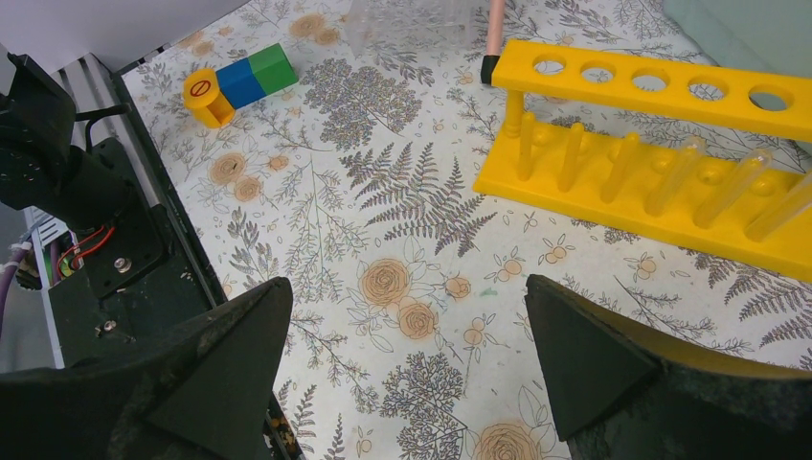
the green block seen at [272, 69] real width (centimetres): 4
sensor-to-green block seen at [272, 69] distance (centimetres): 44
